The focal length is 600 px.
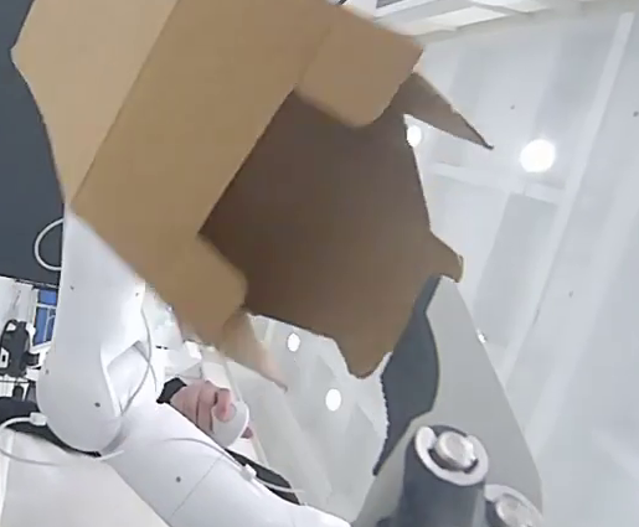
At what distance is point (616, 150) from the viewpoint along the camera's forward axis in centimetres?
640.4

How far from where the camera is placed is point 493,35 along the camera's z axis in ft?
28.232

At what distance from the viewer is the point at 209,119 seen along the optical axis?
0.165m

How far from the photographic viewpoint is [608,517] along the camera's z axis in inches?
193.93

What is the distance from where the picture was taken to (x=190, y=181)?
0.170m

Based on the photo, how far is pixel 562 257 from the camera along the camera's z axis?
21.232 ft

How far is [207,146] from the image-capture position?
167 millimetres

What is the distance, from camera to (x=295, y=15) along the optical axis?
16.0 centimetres
